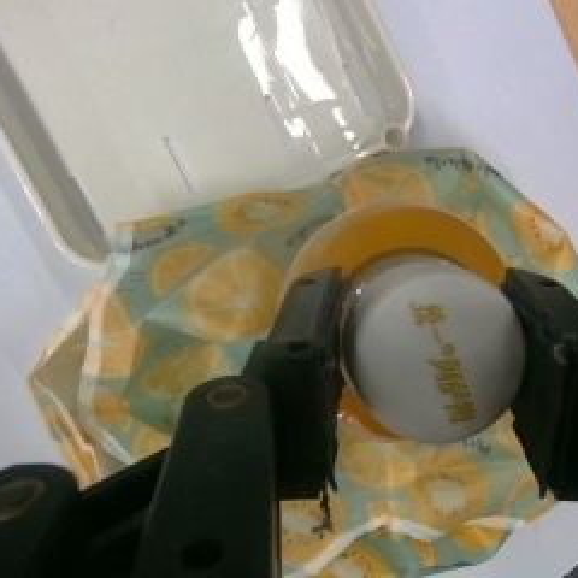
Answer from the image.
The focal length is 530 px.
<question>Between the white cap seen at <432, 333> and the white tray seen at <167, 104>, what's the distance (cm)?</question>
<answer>26.8 cm</answer>
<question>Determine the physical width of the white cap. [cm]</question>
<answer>3.1 cm</answer>
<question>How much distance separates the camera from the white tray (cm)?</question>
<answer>29.7 cm</answer>
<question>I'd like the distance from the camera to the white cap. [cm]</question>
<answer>8.9 cm</answer>
